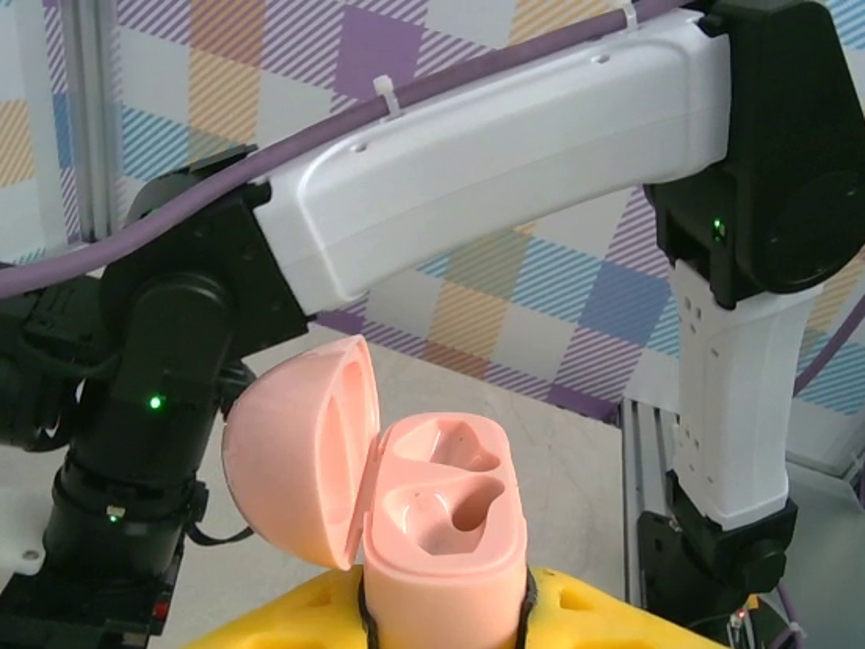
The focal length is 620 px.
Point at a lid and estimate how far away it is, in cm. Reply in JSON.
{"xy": [301, 430], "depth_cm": 7.3}
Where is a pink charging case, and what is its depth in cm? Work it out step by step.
Position in the image: (427, 493)
Opposite edges: (279, 367), (514, 633)
Size in pixels = sqrt((514 - 279)^2 + (633 - 367)^2) = 355 px
Real size ≈ 4.5 cm
Depth = focal length * real size / size in pixels = 620 * 4.5 / 355 = 7.9 cm
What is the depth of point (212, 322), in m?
0.22
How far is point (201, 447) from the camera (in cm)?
27.7
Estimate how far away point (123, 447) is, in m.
0.25
